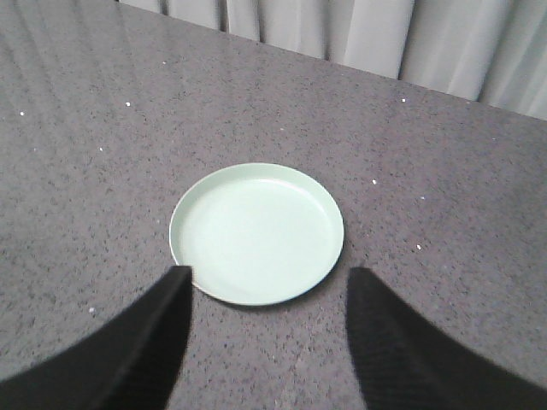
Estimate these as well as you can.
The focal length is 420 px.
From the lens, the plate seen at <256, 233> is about 0.463 m away.
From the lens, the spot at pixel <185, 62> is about 0.720 m away.
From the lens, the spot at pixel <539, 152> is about 0.577 m away.
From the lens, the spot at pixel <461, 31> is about 0.584 m away.
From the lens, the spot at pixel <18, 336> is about 0.374 m away.
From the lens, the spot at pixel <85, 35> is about 0.782 m away.
